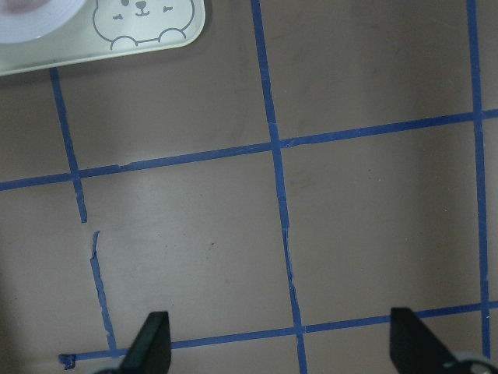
Please estimate how far the plate located at (x=26, y=19) lies ahead of the gripper tips along its pointing axis. Use mm.
=> 256 mm.
left or right of the gripper, the plate located at (x=26, y=19)?
=> Left.
Should the gripper go up or down in the onboard camera view so it's aimed squarely at the plate located at (x=26, y=19)?
=> Up.
